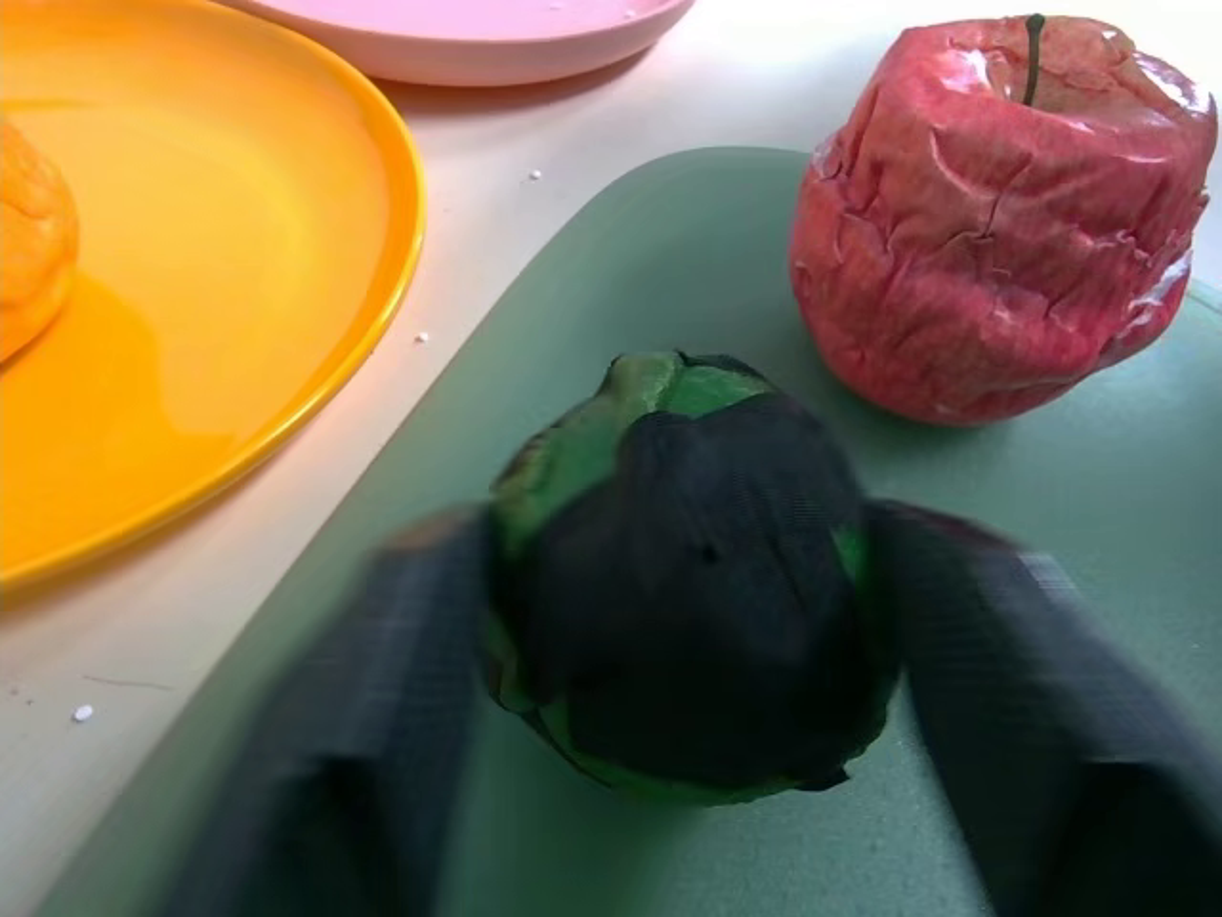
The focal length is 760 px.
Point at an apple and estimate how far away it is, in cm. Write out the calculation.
Position in the image: (999, 211)
Edges: (802, 186), (1190, 251)
Size in pixels = √((1190 − 802)² + (251 − 186)²) = 393 px
True size ≈ 6.9 cm
Distance from the camera = focal length × true size ÷ size in pixels = 760 × 6.9 ÷ 393 = 13.3 cm
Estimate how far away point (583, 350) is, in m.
0.175
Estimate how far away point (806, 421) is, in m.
0.102
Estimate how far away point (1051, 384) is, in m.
0.142
